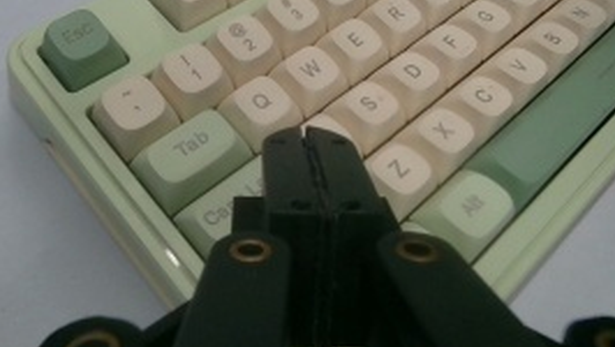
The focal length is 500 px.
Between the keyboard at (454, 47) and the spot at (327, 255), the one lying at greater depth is the keyboard at (454, 47).
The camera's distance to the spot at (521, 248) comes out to 13.5 centimeters.
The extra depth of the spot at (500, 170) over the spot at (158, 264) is 2.1 centimeters.
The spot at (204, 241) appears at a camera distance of 11.6 centimeters.
